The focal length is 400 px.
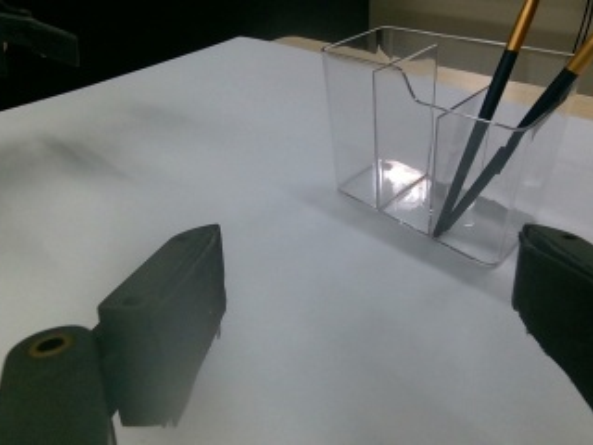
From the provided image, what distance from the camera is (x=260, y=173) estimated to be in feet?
1.089

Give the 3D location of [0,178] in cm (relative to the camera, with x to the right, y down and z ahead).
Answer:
(-26.2, -3.9, 38.3)

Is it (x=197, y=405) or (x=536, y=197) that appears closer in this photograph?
(x=197, y=405)

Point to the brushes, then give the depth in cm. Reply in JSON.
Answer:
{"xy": [501, 80], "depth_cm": 20.0}

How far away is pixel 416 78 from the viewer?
23.7 cm

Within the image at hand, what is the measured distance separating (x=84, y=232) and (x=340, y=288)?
19.3 cm

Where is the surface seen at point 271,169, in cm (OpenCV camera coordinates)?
(-2.0, -4.3, 33.3)

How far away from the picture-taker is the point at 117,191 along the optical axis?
339 mm

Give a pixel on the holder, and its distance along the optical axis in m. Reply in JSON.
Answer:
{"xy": [388, 139], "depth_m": 0.226}

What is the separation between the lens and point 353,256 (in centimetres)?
24.1

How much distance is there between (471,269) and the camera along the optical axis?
0.717 feet

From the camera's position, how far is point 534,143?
0.565ft

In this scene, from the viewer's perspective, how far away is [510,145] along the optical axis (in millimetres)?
169

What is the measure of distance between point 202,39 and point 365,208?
888mm

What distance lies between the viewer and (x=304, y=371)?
18.8cm

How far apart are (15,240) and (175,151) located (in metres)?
0.141

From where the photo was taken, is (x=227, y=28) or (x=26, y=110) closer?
(x=26, y=110)

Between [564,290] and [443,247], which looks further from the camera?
[443,247]
